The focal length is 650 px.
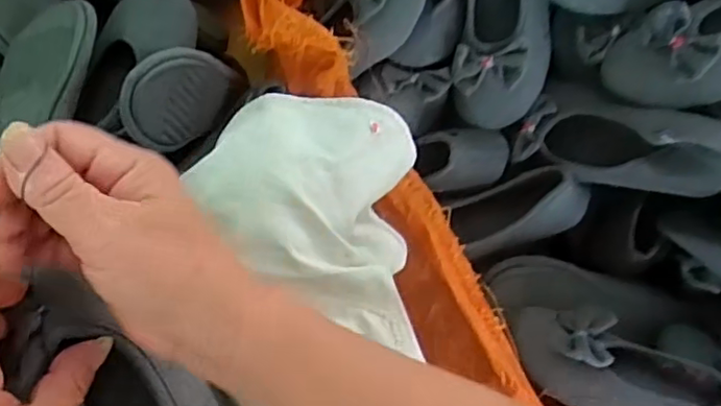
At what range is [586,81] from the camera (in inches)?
28.41

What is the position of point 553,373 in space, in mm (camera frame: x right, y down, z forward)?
(176, 162, 627)

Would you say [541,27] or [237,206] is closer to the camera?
[237,206]

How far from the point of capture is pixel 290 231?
0.38 metres

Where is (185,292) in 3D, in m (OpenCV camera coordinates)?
(-0.071, 0.036, 0.251)

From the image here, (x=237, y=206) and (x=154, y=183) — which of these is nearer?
(x=154, y=183)

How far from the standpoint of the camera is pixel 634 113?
68.3cm

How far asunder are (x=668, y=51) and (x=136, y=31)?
0.52m

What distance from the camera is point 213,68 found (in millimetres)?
659

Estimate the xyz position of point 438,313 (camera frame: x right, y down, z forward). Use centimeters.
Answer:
(7.3, 11.2, 65.4)

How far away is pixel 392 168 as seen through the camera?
449 mm

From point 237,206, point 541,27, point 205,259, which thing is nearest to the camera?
point 205,259

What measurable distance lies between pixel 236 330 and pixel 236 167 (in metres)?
0.16

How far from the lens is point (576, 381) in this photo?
619 mm

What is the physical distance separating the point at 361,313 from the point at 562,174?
0.37m

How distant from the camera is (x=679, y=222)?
28.36 inches

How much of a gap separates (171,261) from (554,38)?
599mm

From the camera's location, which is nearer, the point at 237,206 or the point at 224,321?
the point at 224,321

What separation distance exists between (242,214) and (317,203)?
4.8 centimetres

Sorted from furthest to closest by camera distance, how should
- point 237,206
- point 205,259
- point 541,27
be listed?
point 541,27
point 237,206
point 205,259

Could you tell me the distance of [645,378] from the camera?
0.67 meters

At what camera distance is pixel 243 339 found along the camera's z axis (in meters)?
0.26
